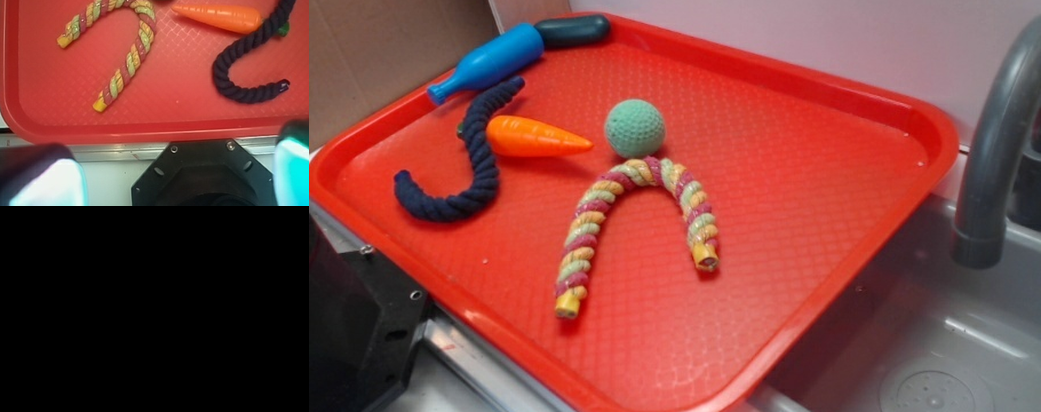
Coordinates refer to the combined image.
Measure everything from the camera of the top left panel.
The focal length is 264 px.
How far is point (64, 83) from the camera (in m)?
0.28
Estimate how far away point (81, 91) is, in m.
0.28
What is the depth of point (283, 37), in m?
0.29
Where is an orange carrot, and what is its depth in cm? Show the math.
Position in the image: (221, 15)
Edges: (183, 17), (262, 20)
Apparent size = sqrt((262 - 183)^2 + (20 - 17)^2) = 79 px
True size ≈ 8.1 cm
Depth = focal length * true size / apparent size = 264 * 8.1 / 79 = 27.1 cm
